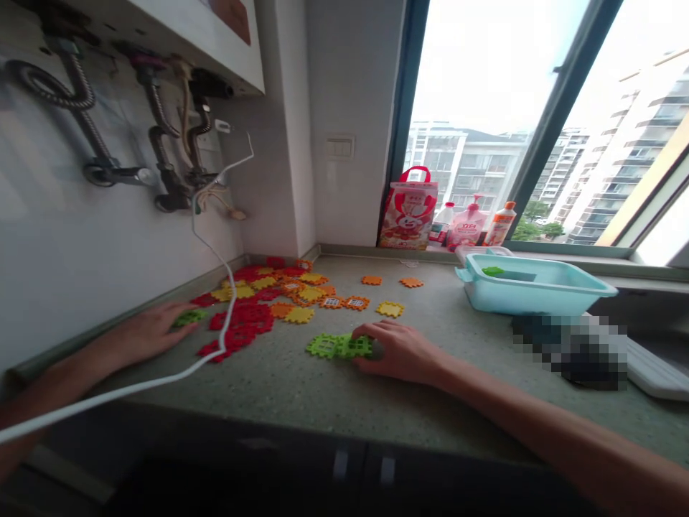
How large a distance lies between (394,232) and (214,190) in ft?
1.699

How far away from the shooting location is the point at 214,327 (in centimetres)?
43.7

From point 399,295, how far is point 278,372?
0.323 metres

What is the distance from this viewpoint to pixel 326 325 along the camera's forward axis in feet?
1.430

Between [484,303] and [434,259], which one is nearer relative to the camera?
[484,303]

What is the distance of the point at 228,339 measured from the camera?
40.1 centimetres

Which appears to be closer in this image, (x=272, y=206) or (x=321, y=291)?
(x=321, y=291)

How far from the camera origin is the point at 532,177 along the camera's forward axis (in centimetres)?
66.9

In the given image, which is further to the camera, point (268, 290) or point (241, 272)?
point (241, 272)

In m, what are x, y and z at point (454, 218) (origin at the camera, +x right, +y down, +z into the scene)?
(0.394, -0.190, 0.761)

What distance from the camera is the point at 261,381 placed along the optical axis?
32.5 centimetres

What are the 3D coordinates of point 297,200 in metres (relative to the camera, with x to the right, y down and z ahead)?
(-0.122, -0.204, 0.594)

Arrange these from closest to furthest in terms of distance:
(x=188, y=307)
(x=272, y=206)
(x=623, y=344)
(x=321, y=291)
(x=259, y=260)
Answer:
(x=623, y=344) < (x=188, y=307) < (x=321, y=291) < (x=272, y=206) < (x=259, y=260)

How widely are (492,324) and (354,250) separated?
50.5cm

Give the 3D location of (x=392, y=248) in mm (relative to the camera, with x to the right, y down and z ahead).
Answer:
(178, -47, 802)

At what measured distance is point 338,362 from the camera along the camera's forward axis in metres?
0.349

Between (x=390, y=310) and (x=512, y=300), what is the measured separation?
0.838 ft

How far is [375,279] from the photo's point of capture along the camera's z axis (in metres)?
0.611

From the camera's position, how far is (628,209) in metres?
0.764

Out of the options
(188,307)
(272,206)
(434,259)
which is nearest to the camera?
(188,307)

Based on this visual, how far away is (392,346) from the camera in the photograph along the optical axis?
31.1 centimetres

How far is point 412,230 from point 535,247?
0.551 m

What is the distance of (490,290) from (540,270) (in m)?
0.202
